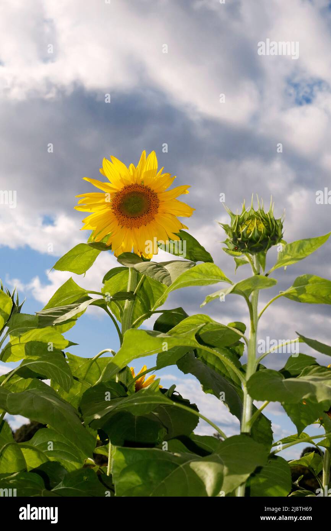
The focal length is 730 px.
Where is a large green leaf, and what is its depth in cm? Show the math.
Pixel: (160, 344)
Edge pixels: (111, 358), (213, 321)
Span in the image = √((213 - 111)² + (358 - 321)²) = 109 px
Actual span ≈ 17.2 cm
Distance = focal length · actual span / span in the image = 730 · 17.2 / 109 = 115.2 cm
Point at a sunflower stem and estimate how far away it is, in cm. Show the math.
Pixel: (250, 367)
Edge pixels: (240, 495), (255, 254)
Span in the image = √((255 - 240)² + (495 - 254)²) = 241 px
Actual span ≈ 39.5 cm
Distance = focal length · actual span / span in the image = 730 · 39.5 / 241 = 119.6 cm
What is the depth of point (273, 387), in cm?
105.8
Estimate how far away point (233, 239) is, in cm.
126.8
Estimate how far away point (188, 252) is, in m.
1.627
